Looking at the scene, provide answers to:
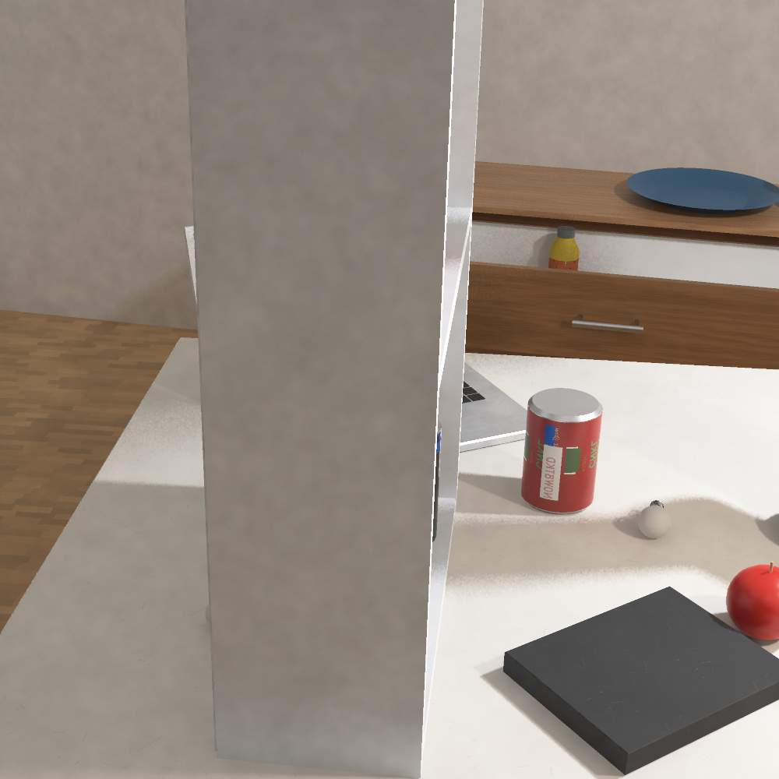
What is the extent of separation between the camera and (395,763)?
931 millimetres

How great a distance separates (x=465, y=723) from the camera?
0.99m

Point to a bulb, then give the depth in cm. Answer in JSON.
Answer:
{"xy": [654, 520], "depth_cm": 123.1}

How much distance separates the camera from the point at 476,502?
1306 mm

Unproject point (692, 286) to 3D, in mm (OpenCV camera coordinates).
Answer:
(443, -151, 1873)

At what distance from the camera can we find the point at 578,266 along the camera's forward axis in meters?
2.21

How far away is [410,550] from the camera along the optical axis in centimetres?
85.5

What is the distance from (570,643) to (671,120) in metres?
2.33

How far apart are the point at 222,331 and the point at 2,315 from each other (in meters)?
3.09

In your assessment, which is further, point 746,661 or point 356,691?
point 746,661

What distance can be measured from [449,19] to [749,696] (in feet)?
1.92

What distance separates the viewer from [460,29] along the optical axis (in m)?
1.09

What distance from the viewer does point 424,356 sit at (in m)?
0.80

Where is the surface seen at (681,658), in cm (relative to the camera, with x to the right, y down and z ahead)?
(23.7, 21.8, 103.9)

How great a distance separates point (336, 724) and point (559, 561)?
0.36 meters

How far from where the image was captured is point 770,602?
1.07 metres

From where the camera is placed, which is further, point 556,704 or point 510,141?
point 510,141

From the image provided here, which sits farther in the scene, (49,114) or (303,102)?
(49,114)
